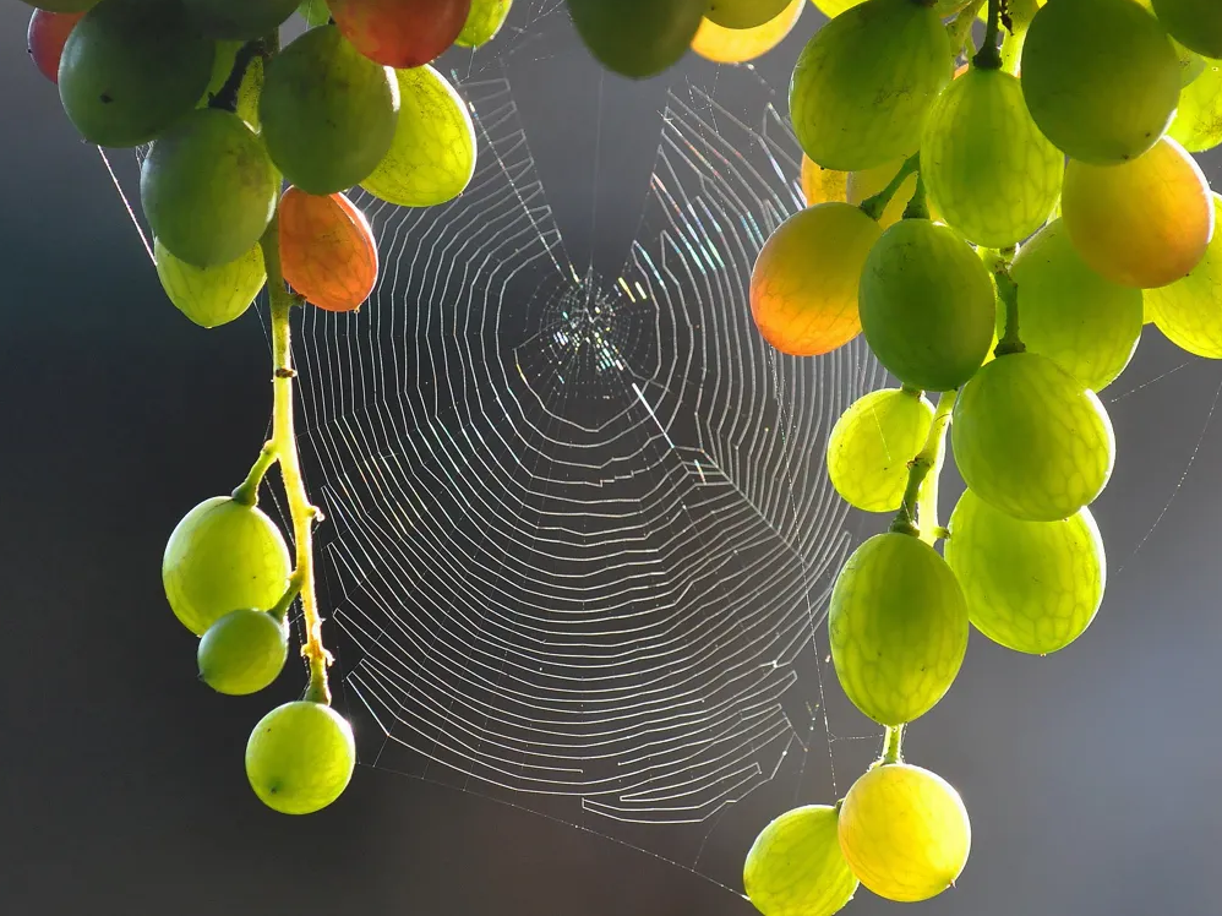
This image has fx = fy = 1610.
the small unripe grape at x=301, y=758 grip opening	0.4 inches
foreground pick, the small unripe grape at x=301, y=758 vs the translucent grape at x=896, y=627	The translucent grape
depth to the thin green stem at x=294, y=468	6.4 inches
the translucent grape at x=896, y=627 real width	0.5 inches
the thin green stem at x=294, y=468 measured length	1.9 inches
